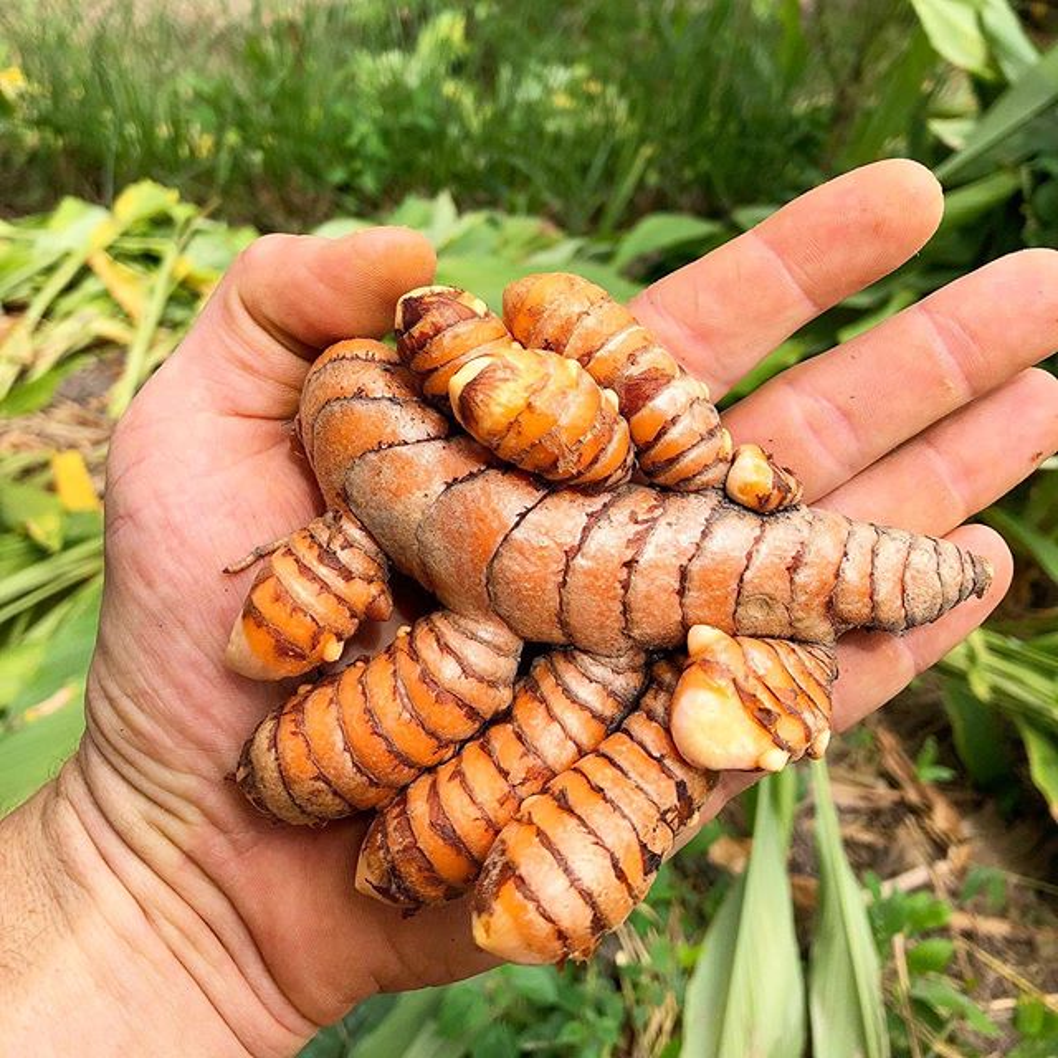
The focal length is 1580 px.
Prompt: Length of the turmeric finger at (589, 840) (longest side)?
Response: Approximately 2.2 in

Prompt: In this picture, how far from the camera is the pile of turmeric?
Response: Approximately 11.0 in

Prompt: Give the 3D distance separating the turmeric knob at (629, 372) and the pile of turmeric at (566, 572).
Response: Approximately 1.5 in

